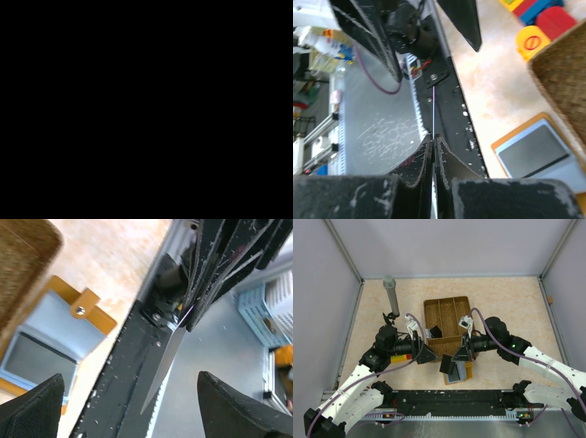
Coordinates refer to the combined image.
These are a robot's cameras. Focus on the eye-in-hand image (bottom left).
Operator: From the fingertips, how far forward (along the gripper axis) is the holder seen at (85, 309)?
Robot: 15.7 cm
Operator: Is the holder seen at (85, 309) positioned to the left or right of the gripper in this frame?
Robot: left
